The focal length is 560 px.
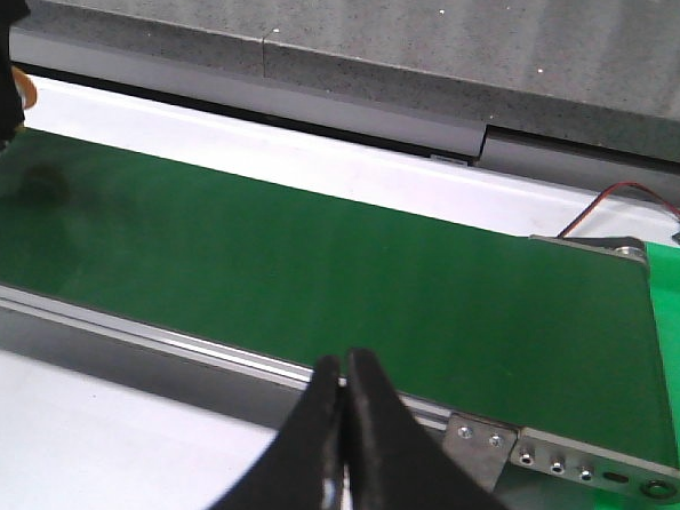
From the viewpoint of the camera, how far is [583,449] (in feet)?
0.896

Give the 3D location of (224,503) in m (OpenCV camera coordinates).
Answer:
(-0.013, 0.029, 0.066)

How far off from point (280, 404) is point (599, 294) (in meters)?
0.209

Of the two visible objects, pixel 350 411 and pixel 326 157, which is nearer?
pixel 350 411

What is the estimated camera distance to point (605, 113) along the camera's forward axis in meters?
0.486

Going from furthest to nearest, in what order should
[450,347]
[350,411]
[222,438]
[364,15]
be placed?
[364,15], [222,438], [450,347], [350,411]

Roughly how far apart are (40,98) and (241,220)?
37.8cm

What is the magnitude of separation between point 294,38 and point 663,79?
35.3cm

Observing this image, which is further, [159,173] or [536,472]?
[159,173]

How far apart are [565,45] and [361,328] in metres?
0.427

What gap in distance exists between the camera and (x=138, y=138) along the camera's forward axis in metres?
0.572

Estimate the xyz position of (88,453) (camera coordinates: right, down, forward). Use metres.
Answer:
(-0.145, 0.114, 0.330)

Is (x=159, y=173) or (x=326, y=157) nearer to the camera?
(x=159, y=173)

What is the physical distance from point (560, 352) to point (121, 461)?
0.257m

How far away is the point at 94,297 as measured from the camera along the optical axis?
12.81 inches

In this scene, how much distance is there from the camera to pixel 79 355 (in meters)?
0.375

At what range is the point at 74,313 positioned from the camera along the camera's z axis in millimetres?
325

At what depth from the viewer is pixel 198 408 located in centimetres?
35.5

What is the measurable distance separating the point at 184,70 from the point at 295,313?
0.376m

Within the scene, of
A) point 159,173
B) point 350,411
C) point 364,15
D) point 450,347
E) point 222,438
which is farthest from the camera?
point 364,15

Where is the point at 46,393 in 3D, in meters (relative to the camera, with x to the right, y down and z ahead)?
(-0.183, 0.086, 0.356)

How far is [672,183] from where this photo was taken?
524 mm

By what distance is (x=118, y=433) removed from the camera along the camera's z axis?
339 mm
